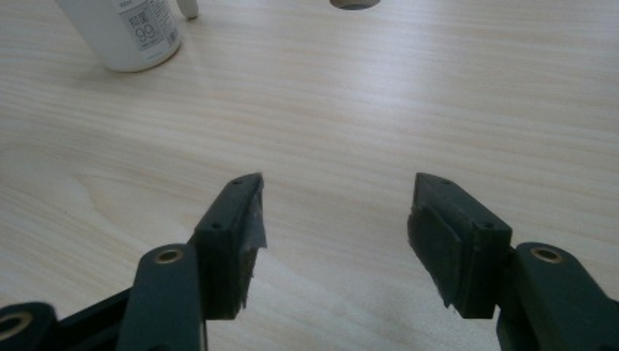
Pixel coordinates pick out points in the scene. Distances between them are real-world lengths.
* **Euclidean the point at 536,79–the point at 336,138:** 14.1 cm
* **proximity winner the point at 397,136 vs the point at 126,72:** The point at 397,136
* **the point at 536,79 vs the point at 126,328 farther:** The point at 536,79
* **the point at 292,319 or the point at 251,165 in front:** The point at 292,319
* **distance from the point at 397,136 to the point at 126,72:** 22.2 cm
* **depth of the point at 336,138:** 19.5 cm
